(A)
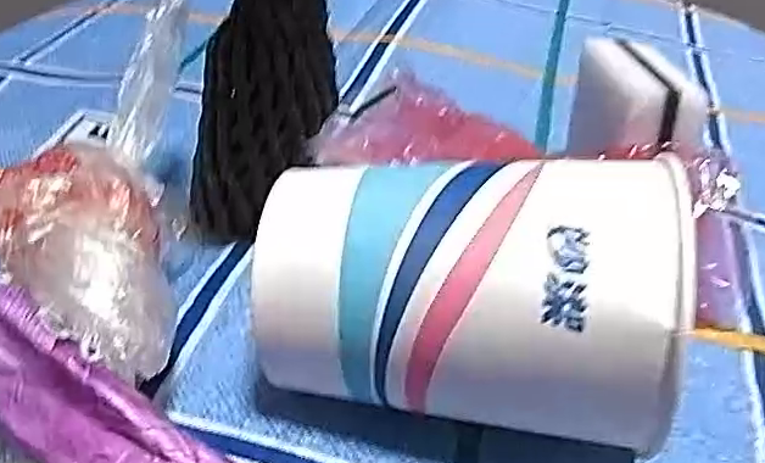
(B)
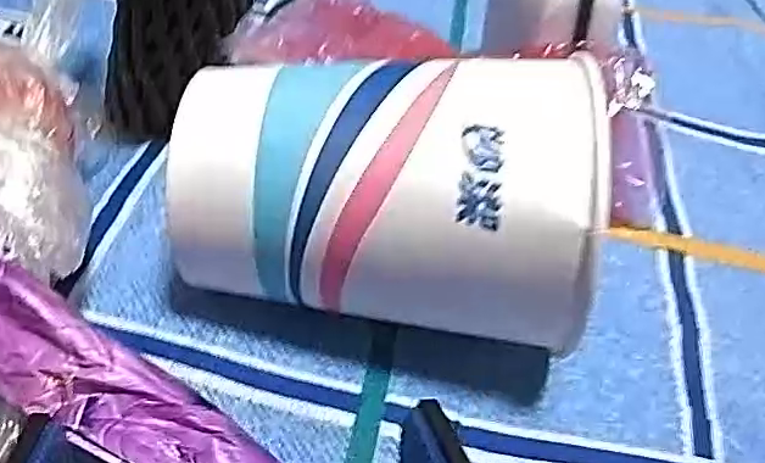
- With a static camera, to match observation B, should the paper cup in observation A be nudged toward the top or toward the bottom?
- Toward the top
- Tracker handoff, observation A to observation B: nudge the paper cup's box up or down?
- Up
